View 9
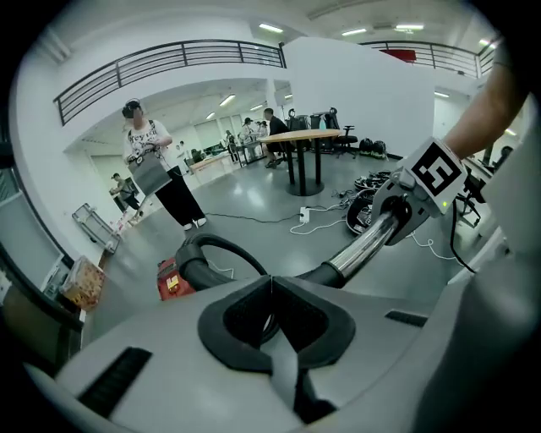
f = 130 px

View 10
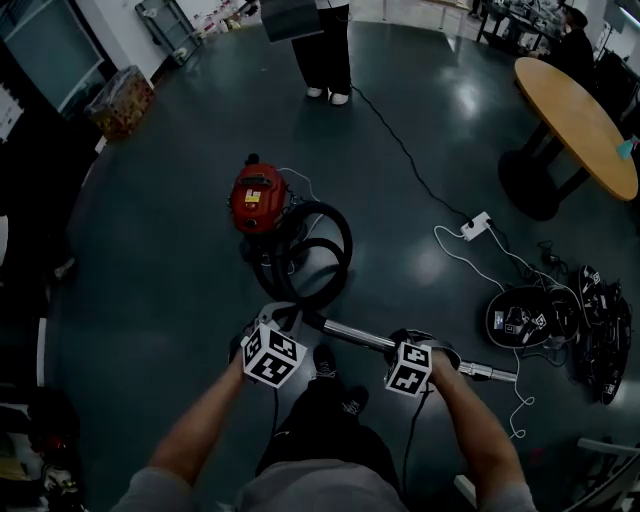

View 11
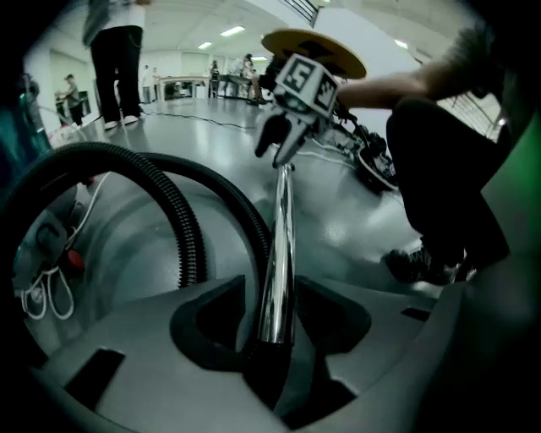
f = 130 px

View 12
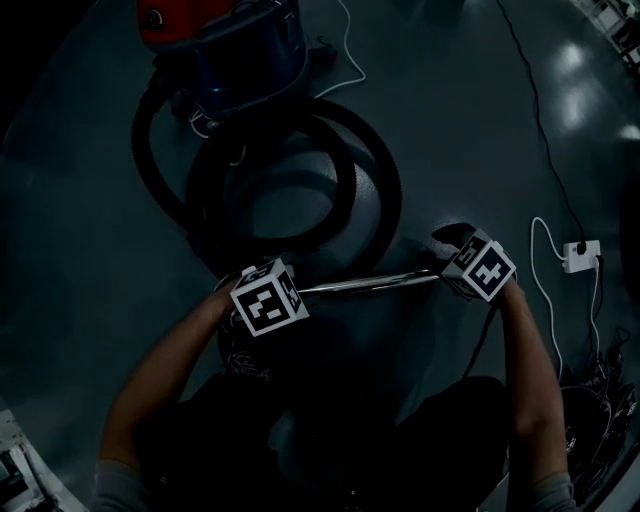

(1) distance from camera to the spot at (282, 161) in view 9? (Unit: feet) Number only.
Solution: 9.8
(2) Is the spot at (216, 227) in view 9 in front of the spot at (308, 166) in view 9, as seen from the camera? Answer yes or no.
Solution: Yes
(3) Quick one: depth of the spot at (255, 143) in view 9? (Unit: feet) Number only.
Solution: 11.3
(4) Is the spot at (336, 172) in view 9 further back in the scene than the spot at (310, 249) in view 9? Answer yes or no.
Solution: Yes
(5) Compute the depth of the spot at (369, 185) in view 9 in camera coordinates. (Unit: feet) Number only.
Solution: 4.6
